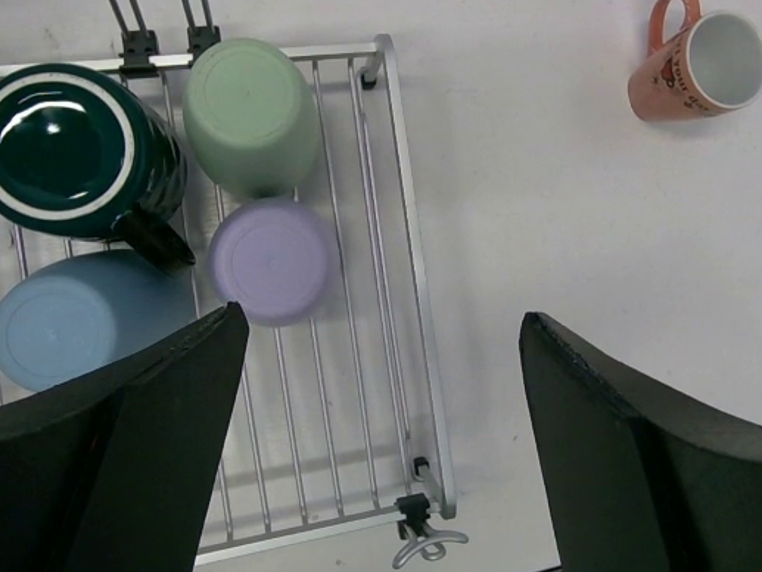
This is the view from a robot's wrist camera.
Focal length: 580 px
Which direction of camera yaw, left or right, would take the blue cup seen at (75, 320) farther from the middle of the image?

Right

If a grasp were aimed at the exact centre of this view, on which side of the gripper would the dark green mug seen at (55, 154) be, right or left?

Left

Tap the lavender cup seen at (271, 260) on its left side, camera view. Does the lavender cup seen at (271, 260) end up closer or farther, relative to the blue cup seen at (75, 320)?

Farther

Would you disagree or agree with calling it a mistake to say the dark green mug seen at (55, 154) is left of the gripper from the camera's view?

Disagree

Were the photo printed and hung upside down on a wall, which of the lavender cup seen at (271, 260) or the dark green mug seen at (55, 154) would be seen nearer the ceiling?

The lavender cup

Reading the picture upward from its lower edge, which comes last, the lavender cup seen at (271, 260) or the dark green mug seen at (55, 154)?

The dark green mug

